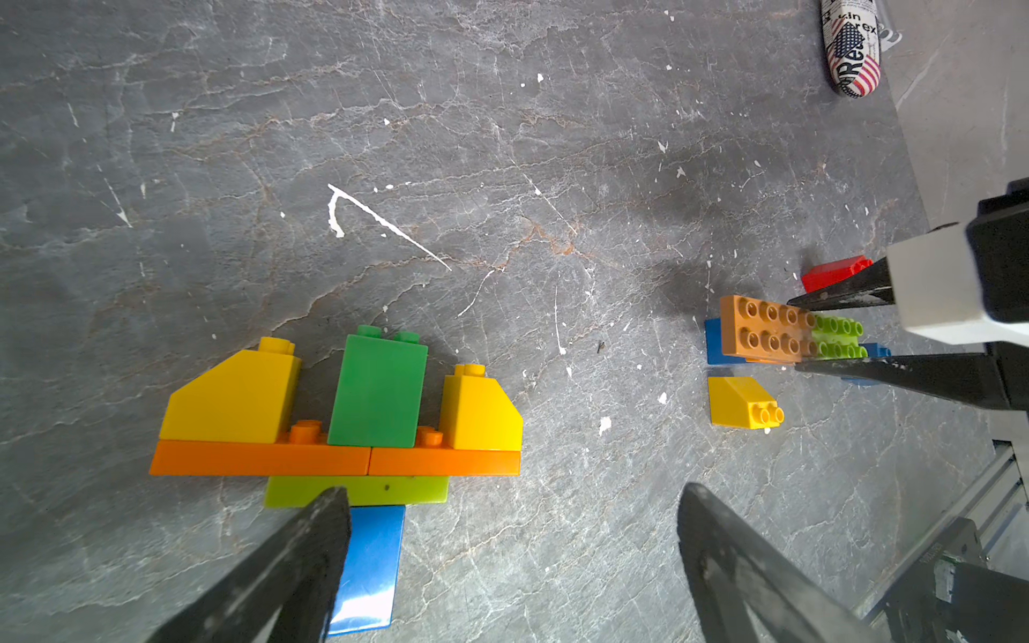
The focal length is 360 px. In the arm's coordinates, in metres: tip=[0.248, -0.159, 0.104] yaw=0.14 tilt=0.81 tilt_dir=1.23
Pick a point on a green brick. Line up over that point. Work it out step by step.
Green brick: pixel (377, 405)
Spot straight below the gripper: (451, 472)
Gap right in the image ≈ -0.031 m
Gap up in the image ≈ 0.025 m
Image right, in the arm's axes = (cos(yaw), sin(yaw)) = (cos(0.14), sin(0.14)) = (0.990, 0.140)
Image up, in the arm's axes = (-sin(yaw), cos(yaw)) = (-0.140, 0.990)
Move = gap right × image right + gap up × image up = -0.031 × (0.990, 0.140) + 0.025 × (-0.140, 0.990) = (-0.034, 0.020) m
Target = tip + move = (0.248, -0.159) + (-0.034, 0.020) = (0.214, -0.139) m
Distance to move = √((-0.034)² + 0.020²) = 0.039 m
Lined up to begin with (within 0.02 m)? 0.039 ≥ 0.02, so no
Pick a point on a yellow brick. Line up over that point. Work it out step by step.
Yellow brick: pixel (233, 405)
Spot straight below the gripper: (451, 472)
Gap right in the image ≈ -0.075 m
Gap up in the image ≈ 0.026 m
Image right, in the arm's axes = (cos(yaw), sin(yaw)) = (cos(0.14), sin(0.14)) = (0.990, 0.140)
Image up, in the arm's axes = (-sin(yaw), cos(yaw)) = (-0.140, 0.990)
Move = gap right × image right + gap up × image up = -0.075 × (0.990, 0.140) + 0.026 × (-0.140, 0.990) = (-0.078, 0.015) m
Target = tip + move = (0.248, -0.159) + (-0.078, 0.015) = (0.170, -0.144) m
Distance to move = √((-0.078)² + 0.015²) = 0.079 m
Lined up to begin with (within 0.02 m)? 0.079 ≥ 0.02, so no
